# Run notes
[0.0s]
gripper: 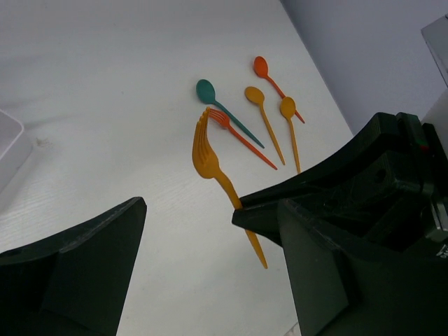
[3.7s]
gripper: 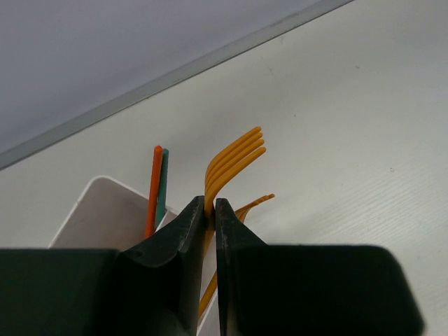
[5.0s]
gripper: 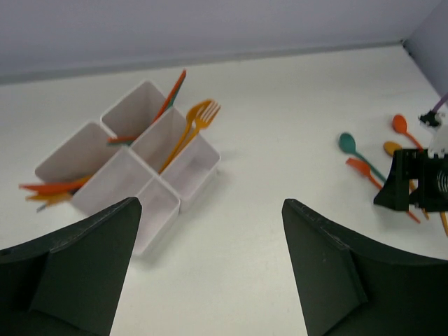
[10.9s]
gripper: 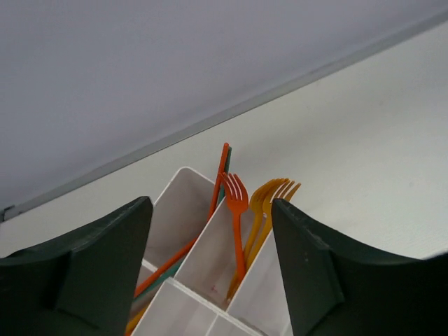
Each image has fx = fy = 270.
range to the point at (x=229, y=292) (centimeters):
32
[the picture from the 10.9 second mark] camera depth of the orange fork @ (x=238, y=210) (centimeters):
26
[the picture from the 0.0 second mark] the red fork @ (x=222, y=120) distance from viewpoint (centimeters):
50
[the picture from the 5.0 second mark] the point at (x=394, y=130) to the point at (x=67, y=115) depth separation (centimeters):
12
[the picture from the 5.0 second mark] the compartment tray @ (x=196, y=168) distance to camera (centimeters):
48
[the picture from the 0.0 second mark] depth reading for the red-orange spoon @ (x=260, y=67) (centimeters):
58
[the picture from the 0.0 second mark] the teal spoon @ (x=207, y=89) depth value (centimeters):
50
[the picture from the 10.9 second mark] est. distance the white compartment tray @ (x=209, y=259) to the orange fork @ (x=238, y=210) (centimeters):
7
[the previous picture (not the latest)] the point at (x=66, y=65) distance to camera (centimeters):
53
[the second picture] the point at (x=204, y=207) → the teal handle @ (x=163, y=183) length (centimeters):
4
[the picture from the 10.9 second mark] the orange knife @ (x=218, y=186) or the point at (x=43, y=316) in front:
point at (x=43, y=316)
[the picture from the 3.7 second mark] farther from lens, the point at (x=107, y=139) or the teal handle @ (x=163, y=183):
point at (x=107, y=139)
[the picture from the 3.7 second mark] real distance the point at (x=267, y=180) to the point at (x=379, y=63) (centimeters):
19
